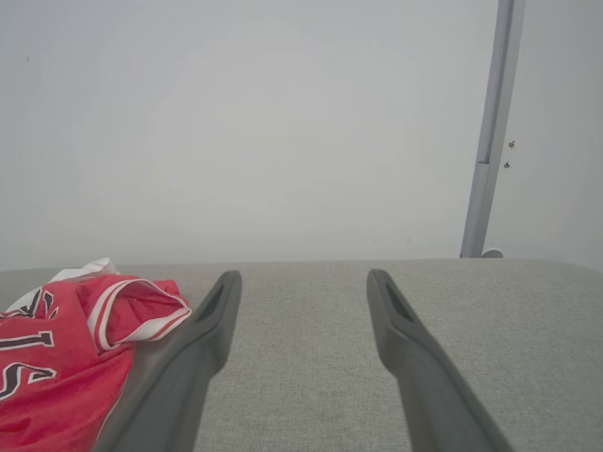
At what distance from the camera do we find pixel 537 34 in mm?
496

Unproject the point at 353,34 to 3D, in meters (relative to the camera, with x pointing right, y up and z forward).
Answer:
(0.083, 0.303, 0.491)

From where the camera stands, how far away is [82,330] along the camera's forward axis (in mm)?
243

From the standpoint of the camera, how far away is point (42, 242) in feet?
2.198

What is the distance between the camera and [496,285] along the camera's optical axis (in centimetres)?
38.0

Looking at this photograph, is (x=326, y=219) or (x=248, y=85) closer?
(x=248, y=85)

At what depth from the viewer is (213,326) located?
84 millimetres

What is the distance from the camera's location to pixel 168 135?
1.849 ft

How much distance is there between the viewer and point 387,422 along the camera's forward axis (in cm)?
22.9

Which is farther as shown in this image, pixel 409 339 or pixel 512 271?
pixel 512 271

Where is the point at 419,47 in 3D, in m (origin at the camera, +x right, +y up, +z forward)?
(0.189, 0.285, 0.495)

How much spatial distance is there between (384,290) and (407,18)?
0.536 m

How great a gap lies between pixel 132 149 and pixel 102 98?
9.9 cm

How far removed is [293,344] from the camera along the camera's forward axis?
0.303 m

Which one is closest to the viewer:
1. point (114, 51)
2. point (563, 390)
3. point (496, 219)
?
point (563, 390)

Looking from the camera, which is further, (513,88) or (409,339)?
(513,88)

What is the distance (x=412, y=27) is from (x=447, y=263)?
0.370 m

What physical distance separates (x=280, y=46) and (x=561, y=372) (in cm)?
54.3

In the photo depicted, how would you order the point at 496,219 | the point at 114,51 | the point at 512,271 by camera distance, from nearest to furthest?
the point at 512,271 < the point at 114,51 < the point at 496,219

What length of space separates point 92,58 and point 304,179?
42.4 cm

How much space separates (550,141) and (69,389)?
2.508 feet

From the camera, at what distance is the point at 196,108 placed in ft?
1.782

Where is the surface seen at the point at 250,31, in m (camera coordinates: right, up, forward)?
(-0.081, 0.312, 0.495)
